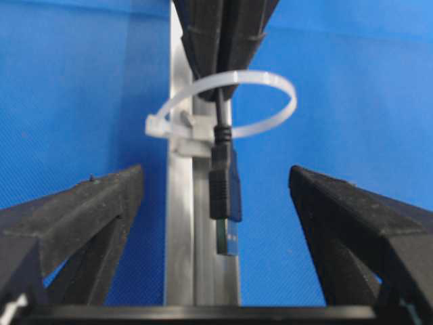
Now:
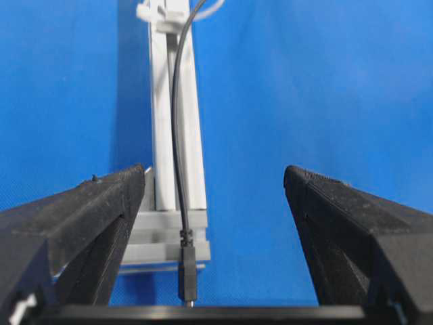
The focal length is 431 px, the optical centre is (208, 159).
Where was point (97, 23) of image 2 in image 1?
[89, 116]
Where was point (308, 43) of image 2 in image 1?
[413, 142]
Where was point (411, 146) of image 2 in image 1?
out of view
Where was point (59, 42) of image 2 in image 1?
[28, 152]
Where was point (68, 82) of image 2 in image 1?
hidden
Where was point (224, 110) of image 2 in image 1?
[285, 273]
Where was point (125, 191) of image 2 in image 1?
on the gripper
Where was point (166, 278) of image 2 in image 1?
out of view
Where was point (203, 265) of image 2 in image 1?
out of view
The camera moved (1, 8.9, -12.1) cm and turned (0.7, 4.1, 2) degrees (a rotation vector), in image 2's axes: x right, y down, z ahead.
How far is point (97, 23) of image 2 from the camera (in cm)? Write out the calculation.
Match in image 1: (89, 116)
Lens distortion: small
With the camera's turn undone = (89, 116) rotated by (-0.7, -4.1, -2) degrees = (54, 125)
Shift in y = 125 - 23 = 102 px
Pixels from centre = 125 - 159 = -34 px
Depth = (focal length × move down - pixels from centre × move ahead) / shift = (431 × 8.9 - (-34) × (-12.1)) / 102 = (3835.9 - 411.4) / 102 = 3424.5 / 102 = 33.6 cm
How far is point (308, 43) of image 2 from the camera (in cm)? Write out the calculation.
Match in image 1: (413, 142)
Lens distortion: small
With the camera's turn undone = (413, 142) rotated by (-0.7, -4.1, -2) degrees = (376, 141)
Shift in y = 141 - 43 = 98 px
Pixels from centre = 141 - 159 = -18 px
Depth = (focal length × move down - pixels from centre × move ahead) / shift = (431 × 8.9 - (-18) × (-12.1)) / 98 = (3835.9 - 217.8) / 98 = 3618.1 / 98 = 36.9 cm
